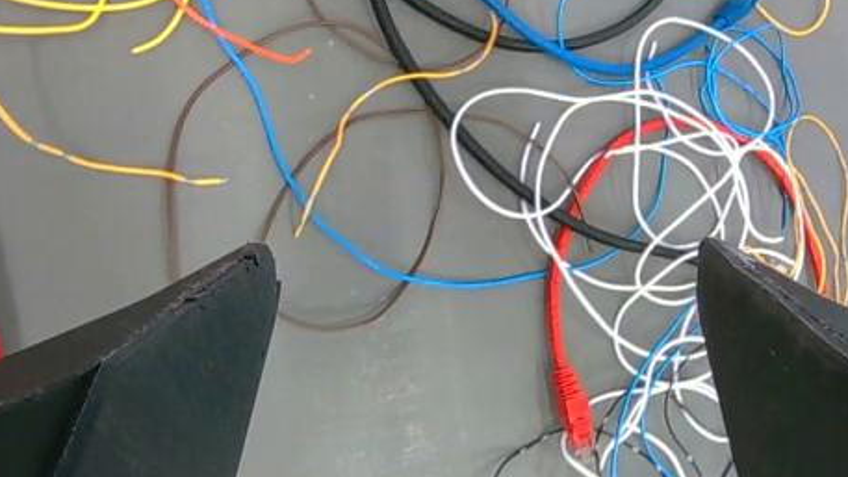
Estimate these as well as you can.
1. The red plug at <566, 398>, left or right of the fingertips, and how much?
40 mm right
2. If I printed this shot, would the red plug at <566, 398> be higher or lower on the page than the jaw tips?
lower
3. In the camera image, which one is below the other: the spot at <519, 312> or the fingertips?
the spot at <519, 312>
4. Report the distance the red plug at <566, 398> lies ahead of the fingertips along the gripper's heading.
roughly 55 mm
